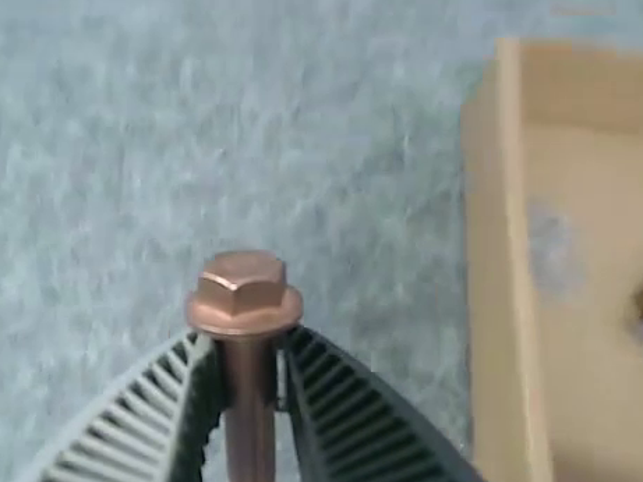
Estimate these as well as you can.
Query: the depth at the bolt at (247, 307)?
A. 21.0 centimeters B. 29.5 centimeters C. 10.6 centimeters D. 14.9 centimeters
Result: C
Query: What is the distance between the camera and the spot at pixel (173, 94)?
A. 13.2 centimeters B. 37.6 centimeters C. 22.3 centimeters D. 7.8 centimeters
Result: C
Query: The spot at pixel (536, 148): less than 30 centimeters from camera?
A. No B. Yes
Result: B
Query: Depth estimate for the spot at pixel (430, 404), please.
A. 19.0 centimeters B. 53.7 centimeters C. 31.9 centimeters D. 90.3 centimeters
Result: A
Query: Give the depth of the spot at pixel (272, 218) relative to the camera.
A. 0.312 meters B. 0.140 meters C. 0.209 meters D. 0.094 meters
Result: C
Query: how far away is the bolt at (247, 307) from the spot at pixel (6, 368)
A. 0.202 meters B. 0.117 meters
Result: B
